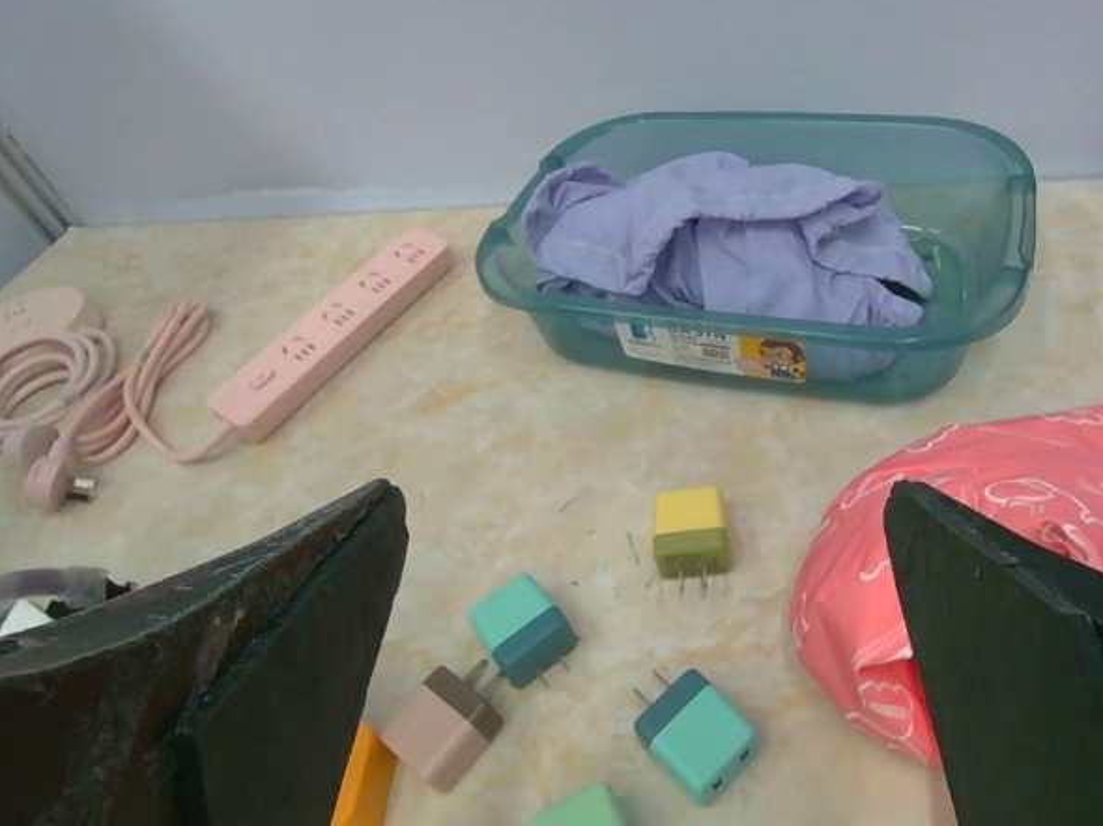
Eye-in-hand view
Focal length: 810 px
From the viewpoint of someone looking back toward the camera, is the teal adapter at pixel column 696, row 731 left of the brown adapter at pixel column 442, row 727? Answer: Yes
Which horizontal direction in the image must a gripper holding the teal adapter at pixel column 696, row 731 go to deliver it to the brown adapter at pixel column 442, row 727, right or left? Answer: Left
